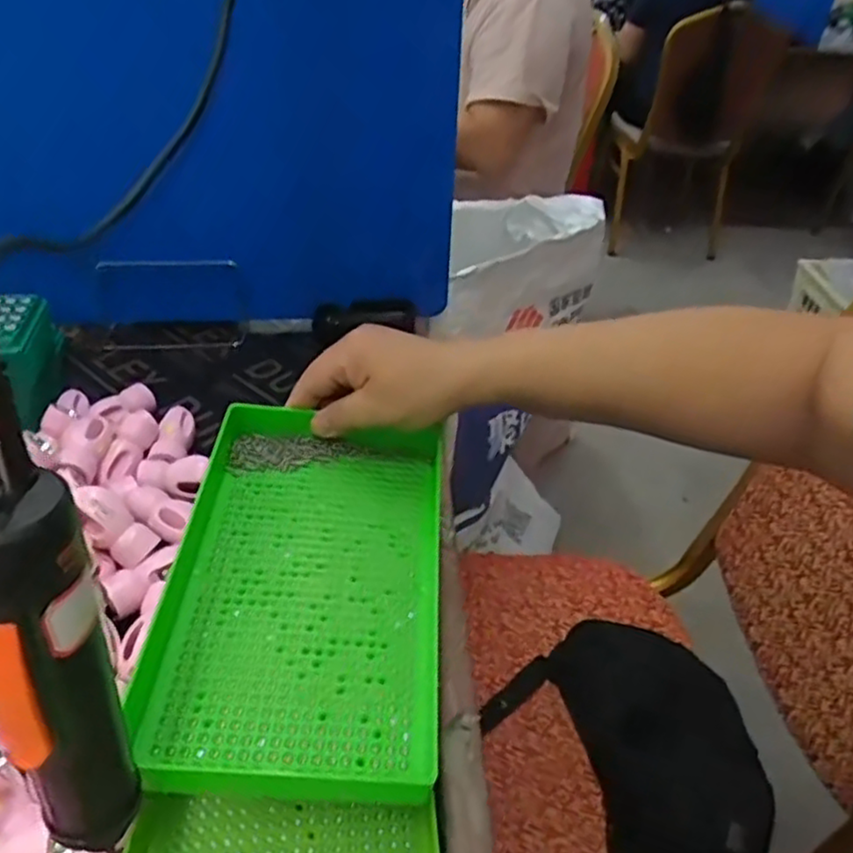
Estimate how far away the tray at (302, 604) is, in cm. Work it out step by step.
Edge pixels: (282, 409), (282, 799)
Real size ≈ 22.8 cm
Apparent size = 799 − 409 = 390 px
Focal length ≈ 690 px
Depth = focal length × real size ÷ apparent size = 690 × 22.8 ÷ 390 = 40.3 cm
